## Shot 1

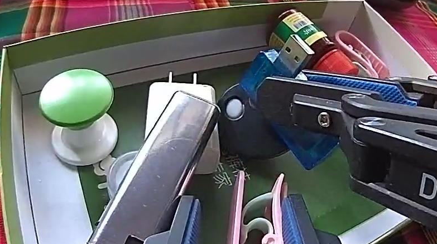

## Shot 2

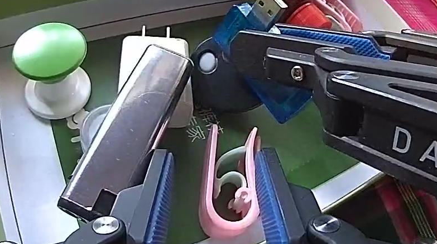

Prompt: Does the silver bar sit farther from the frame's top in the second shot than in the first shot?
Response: no

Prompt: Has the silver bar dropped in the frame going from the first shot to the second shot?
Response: no

